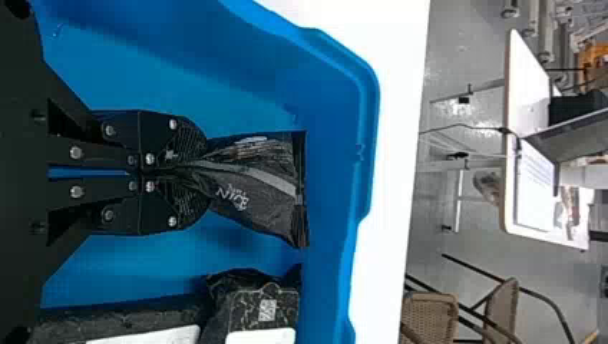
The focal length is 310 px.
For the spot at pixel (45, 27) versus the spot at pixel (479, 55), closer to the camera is the spot at pixel (45, 27).
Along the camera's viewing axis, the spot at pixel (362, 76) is 24.6cm out.
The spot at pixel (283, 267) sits 26.6cm from the camera.
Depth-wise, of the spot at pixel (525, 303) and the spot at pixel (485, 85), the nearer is the spot at pixel (485, 85).
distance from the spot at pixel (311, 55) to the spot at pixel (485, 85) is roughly 102.5cm
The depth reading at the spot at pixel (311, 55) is 21.9cm.
